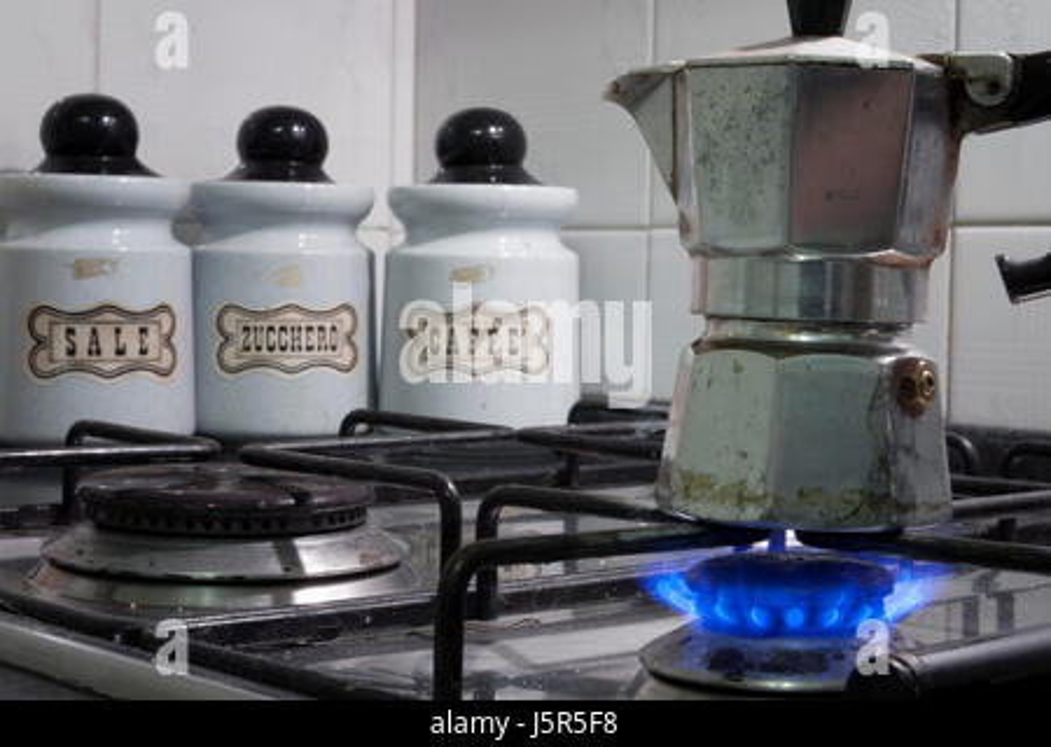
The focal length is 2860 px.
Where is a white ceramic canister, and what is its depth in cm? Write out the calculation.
Position in the image: (281, 288)
Edge pixels: (281, 435), (283, 108)
Apparent size = sqrt((283 - 281)^2 + (435 - 108)^2) = 327 px
Real size: about 14.7 cm
Distance = focal length * real size / apparent size = 2860 * 14.7 / 327 = 128.6 cm
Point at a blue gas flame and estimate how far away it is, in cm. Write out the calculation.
Position in the image: (799, 601)
Edge pixels: (655, 598), (935, 591)
Apparent size = sqrt((935 - 655)^2 + (598 - 591)^2) = 280 px
Real size: about 8.4 cm
Distance = focal length * real size / apparent size = 2860 * 8.4 / 280 = 85.8 cm
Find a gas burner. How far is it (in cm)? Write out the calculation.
Position in the image: (220, 540)
Edge pixels: (47, 545), (398, 540)
Apparent size = sqrt((398 - 47)^2 + (545 - 540)^2) = 351 px
Real size: about 12.0 cm
Distance = focal length * real size / apparent size = 2860 * 12.0 / 351 = 97.8 cm
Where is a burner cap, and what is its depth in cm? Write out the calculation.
Position in the image: (223, 500)
Edge pixels: (78, 496), (370, 503)
Apparent size = sqrt((370 - 78)^2 + (503 - 496)^2) = 292 px
Real size: about 10.1 cm
Distance = focal length * real size / apparent size = 2860 * 10.1 / 292 = 98.9 cm
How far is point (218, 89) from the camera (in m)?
1.394
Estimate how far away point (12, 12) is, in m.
1.294
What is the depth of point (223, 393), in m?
1.280
